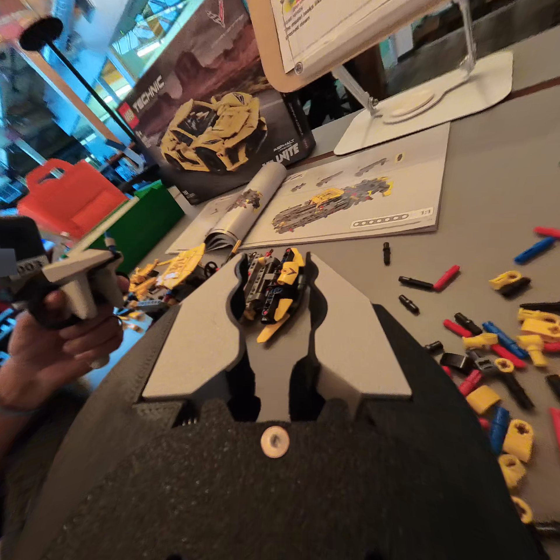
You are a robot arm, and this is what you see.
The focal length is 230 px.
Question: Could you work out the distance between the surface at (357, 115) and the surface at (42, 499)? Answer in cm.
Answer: Straight line: 60.1 centimetres.

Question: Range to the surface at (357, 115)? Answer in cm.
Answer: 47.2 centimetres from the camera.

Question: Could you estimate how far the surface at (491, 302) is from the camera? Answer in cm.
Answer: 14.9 centimetres.

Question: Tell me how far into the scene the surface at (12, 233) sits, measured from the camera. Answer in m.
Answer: About 0.261 metres from the camera.

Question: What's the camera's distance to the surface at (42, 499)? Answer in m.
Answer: Close to 0.045 metres.

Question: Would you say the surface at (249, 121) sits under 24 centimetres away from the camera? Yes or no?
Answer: No

